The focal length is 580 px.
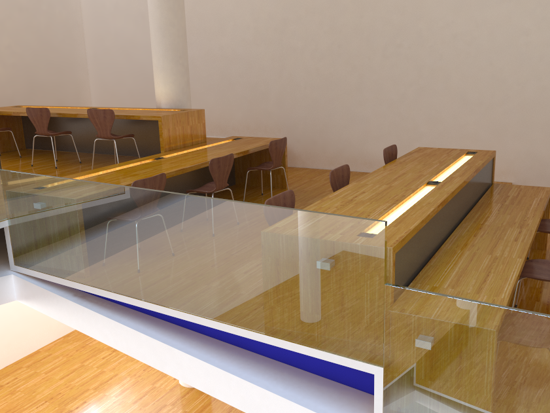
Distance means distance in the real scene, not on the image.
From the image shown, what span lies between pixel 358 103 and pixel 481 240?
4.04 m

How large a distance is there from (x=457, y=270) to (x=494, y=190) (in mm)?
2202

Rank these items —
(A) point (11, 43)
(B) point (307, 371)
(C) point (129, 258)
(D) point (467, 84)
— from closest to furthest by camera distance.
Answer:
(B) point (307, 371), (C) point (129, 258), (D) point (467, 84), (A) point (11, 43)

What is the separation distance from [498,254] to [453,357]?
1.16 metres

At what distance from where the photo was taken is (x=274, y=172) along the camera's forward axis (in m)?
6.99

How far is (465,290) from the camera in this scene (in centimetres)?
312

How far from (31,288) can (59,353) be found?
5.35 meters

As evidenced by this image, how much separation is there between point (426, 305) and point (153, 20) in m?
5.29

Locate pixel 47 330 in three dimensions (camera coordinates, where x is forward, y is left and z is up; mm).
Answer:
(9612, 3732, -2027)

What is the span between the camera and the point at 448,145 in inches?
282

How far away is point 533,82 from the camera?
6.54 meters

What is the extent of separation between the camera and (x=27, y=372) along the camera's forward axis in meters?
8.80

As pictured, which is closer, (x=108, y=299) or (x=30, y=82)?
(x=108, y=299)

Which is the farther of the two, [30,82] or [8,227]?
[30,82]

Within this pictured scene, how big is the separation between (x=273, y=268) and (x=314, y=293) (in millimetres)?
273

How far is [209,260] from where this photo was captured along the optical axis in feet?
11.3

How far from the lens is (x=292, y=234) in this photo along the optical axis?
3073mm

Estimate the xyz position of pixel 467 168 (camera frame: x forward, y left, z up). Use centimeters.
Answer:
(477, -160, 31)

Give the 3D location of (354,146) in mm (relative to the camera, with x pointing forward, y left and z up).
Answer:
(7791, -1076, 802)

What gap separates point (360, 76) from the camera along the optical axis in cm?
752

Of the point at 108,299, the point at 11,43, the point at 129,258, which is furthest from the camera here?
the point at 11,43

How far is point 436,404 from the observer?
2822 mm

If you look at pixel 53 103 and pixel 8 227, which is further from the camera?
pixel 53 103
